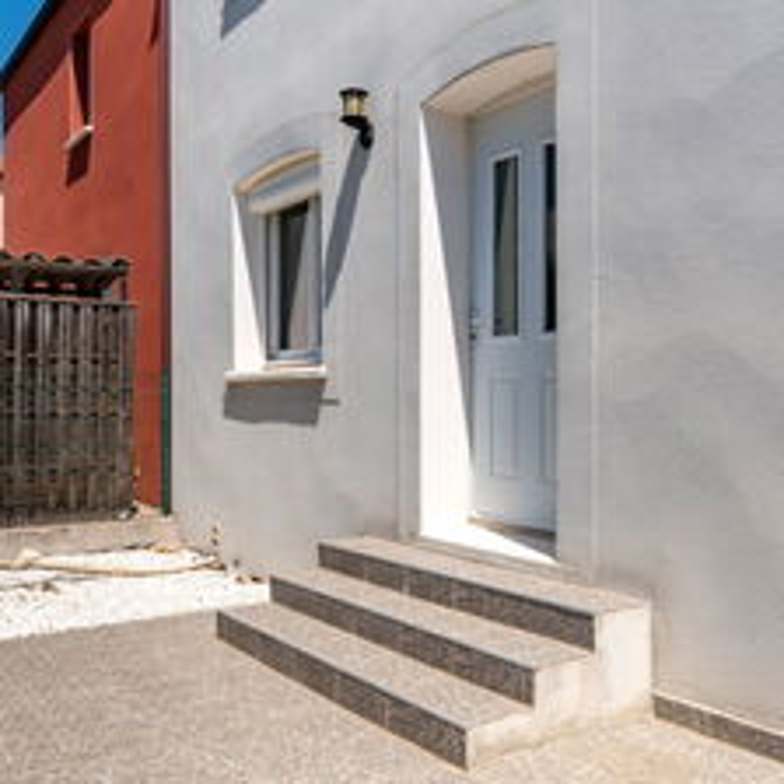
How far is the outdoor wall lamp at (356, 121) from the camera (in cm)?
545.7
